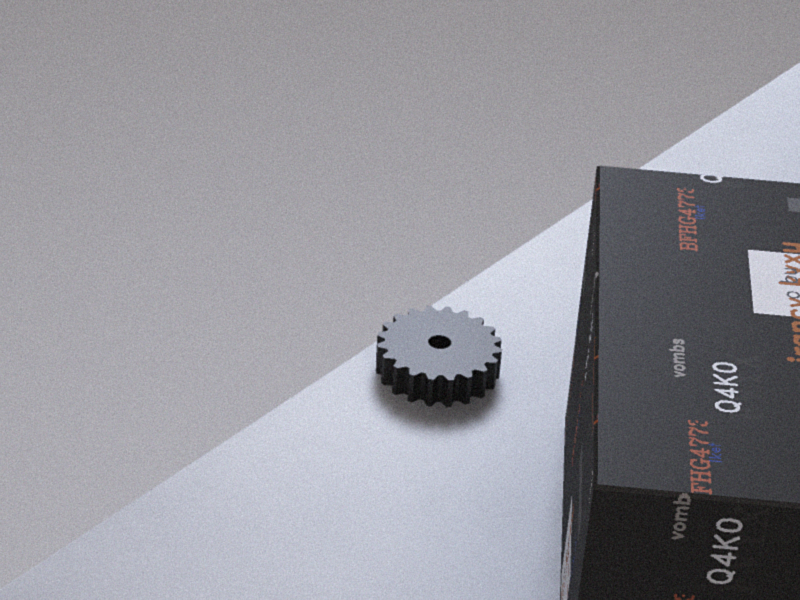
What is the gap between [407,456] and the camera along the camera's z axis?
55.5cm

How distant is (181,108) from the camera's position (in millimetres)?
2353

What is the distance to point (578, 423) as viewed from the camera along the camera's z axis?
1.647 ft

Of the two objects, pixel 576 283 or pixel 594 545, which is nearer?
pixel 594 545

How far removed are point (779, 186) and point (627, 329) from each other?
74 millimetres

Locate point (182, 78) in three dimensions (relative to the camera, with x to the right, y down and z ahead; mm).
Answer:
(-239, -244, 2406)

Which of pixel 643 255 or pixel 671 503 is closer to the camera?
pixel 671 503

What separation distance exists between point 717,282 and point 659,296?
0.59 inches

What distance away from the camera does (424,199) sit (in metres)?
2.23

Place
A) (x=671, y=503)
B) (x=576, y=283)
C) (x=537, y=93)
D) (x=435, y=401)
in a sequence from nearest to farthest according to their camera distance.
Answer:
(x=671, y=503), (x=435, y=401), (x=576, y=283), (x=537, y=93)

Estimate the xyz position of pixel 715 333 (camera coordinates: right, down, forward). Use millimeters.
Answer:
(68, 7, 471)

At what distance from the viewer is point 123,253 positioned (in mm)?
2120

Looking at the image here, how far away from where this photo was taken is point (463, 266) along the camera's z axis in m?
2.13

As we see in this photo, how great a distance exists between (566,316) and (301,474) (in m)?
0.10

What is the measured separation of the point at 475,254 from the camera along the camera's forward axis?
2.15 metres

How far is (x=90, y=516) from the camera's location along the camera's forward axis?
1.80 m

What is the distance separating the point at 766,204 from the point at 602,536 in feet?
0.38
